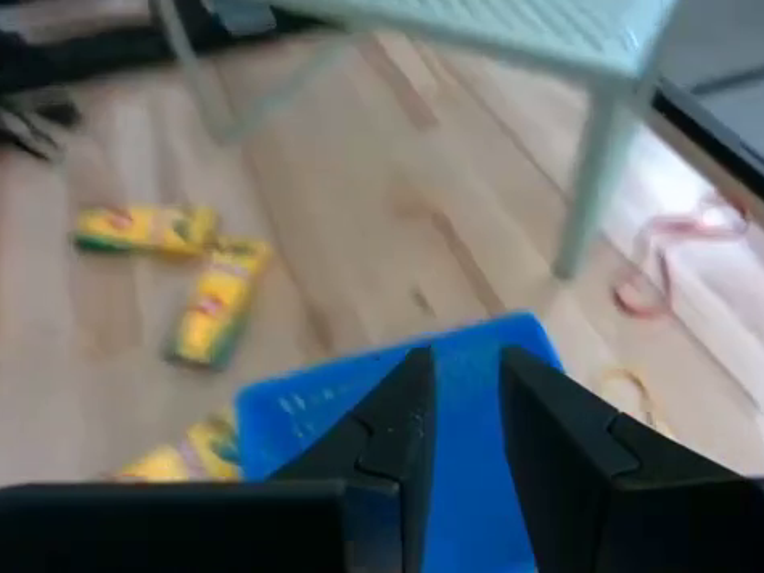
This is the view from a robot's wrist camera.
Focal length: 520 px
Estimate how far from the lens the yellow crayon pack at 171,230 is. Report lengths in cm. About 36.1 cm.
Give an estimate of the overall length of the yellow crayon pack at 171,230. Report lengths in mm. About 98 mm.
